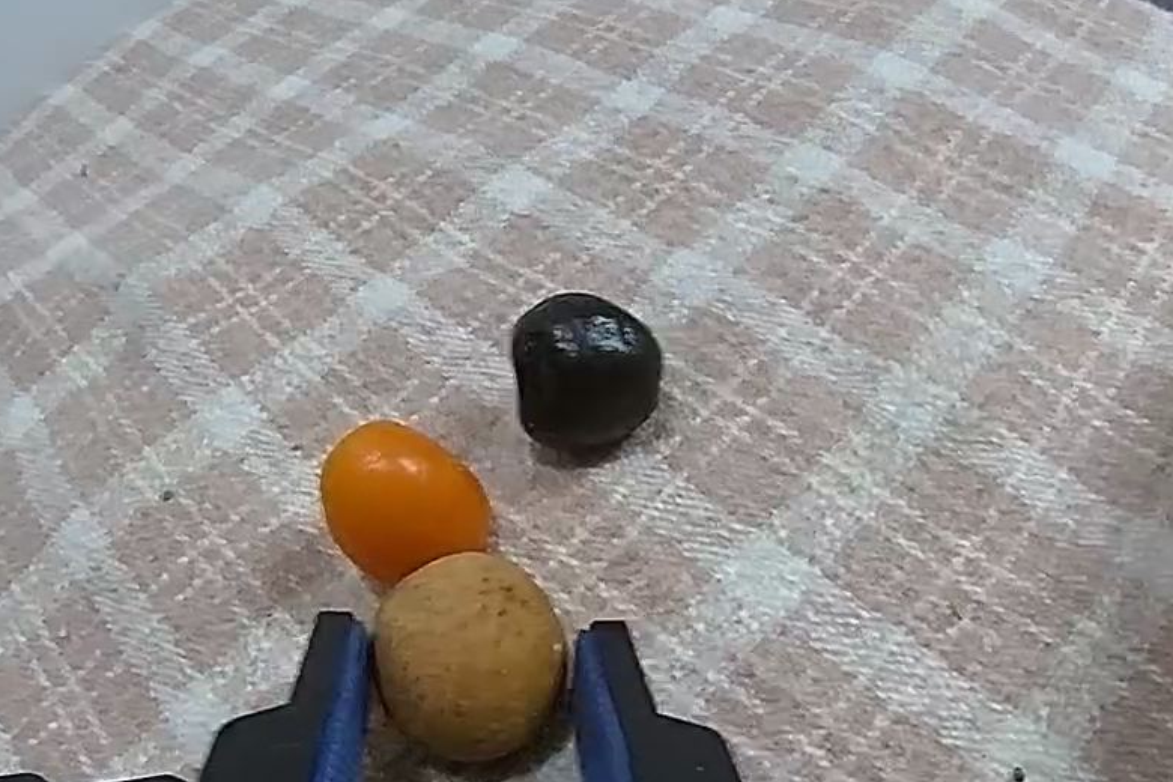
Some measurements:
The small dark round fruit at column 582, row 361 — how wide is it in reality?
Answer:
2.3 cm
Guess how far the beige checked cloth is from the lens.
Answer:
12.5 cm
